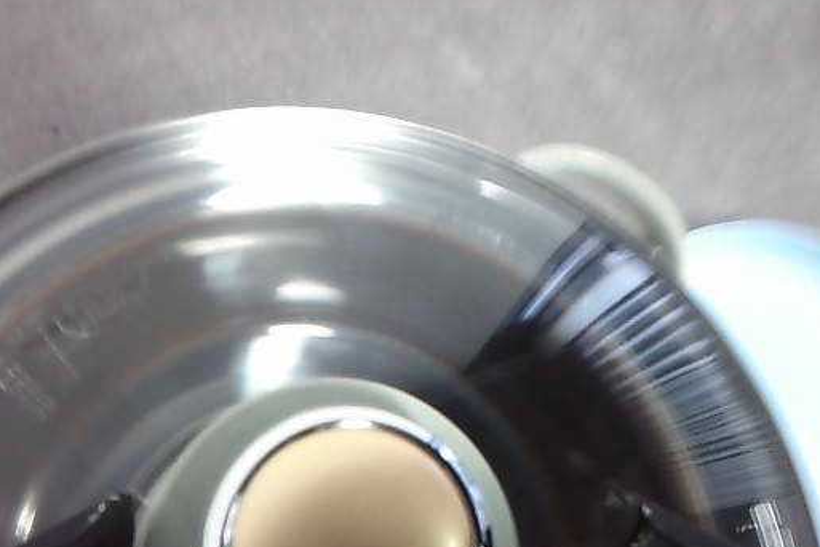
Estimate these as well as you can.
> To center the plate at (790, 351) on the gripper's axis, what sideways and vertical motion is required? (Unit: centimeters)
right by 20.7 centimeters and down by 4.6 centimeters
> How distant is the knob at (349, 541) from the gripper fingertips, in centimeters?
1.8 centimeters
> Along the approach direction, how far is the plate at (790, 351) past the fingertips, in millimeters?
224 millimeters
